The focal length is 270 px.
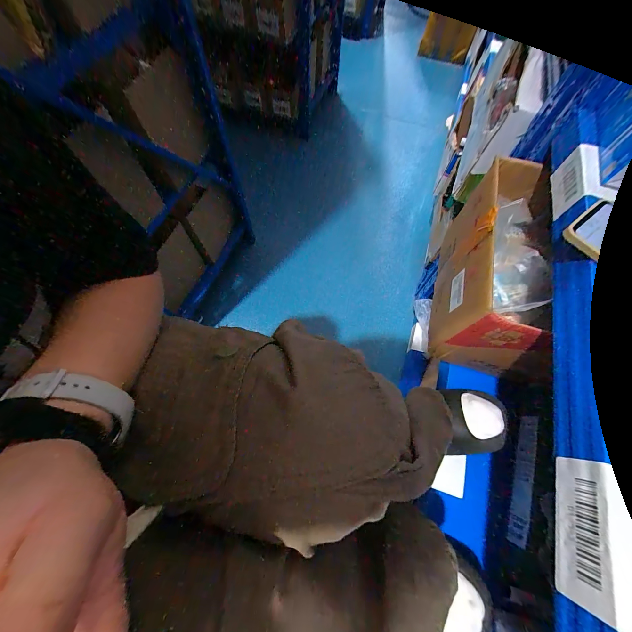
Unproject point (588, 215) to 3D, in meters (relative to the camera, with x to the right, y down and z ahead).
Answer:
(0.301, -0.110, 0.294)

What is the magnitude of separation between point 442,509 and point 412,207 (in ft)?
3.734

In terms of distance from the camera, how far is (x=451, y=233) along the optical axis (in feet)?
1.910

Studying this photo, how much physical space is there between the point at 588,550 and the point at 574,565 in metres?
0.017

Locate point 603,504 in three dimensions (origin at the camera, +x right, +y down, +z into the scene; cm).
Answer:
(21.6, 14.2, 20.0)

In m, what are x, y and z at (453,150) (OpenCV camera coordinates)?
(0.509, -0.610, 0.983)

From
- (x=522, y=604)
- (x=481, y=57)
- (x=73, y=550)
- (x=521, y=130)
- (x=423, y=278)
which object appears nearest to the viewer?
(x=73, y=550)

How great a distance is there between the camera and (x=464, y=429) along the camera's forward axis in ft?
1.407

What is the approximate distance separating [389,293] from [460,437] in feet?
2.167

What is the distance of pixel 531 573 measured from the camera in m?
0.375

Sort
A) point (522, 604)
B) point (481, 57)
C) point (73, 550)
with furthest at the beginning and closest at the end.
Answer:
1. point (481, 57)
2. point (522, 604)
3. point (73, 550)

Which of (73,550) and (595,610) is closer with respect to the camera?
(73,550)

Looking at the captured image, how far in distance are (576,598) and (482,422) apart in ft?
0.759

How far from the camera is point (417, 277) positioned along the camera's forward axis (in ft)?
3.245

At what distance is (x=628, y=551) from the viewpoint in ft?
0.609

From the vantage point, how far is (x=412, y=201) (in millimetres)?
1222

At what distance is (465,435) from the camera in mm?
426

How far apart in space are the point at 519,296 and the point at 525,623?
44.6 cm

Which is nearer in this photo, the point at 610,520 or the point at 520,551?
the point at 610,520

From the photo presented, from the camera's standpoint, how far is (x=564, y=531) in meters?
0.217

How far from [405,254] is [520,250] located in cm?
63.3

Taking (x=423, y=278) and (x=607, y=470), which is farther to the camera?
(x=423, y=278)

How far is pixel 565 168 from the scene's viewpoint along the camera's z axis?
370mm
